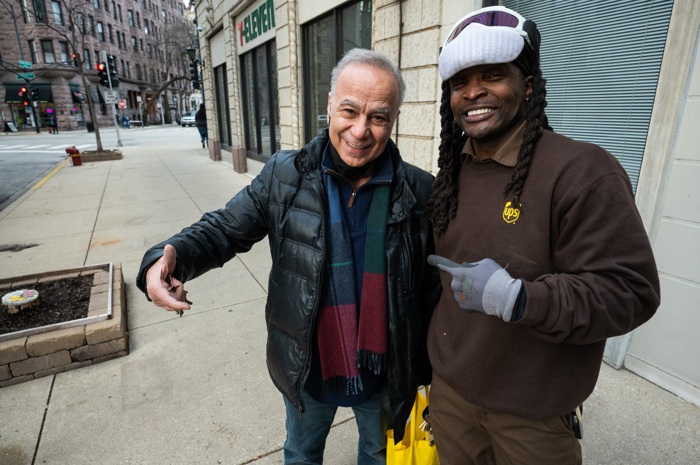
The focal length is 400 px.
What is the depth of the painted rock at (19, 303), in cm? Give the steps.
Opposite edges: (3, 305), (39, 294)
Actual span ≈ 30.6 cm
Apparent span = sqrt((39 - 3)^2 + (305 - 294)^2) = 38 px
Depth = focal length * actual span / apparent span = 400 * 30.6 / 38 = 322.1 cm
